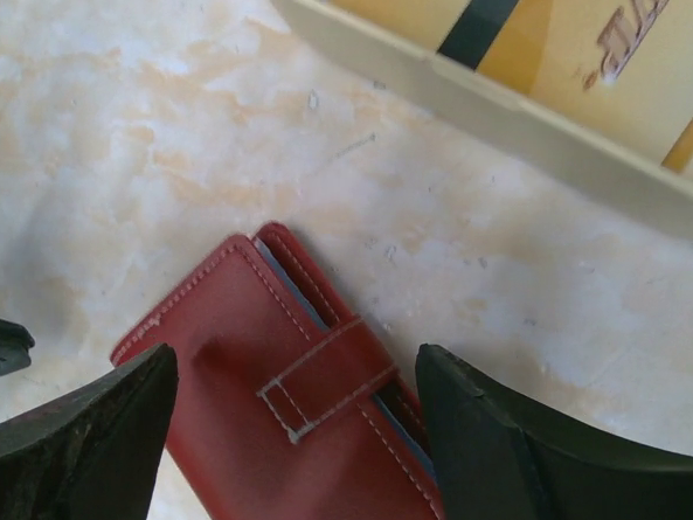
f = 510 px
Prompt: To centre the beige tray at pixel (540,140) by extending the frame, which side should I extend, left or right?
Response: Right

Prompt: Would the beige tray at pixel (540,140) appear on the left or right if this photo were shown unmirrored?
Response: Right

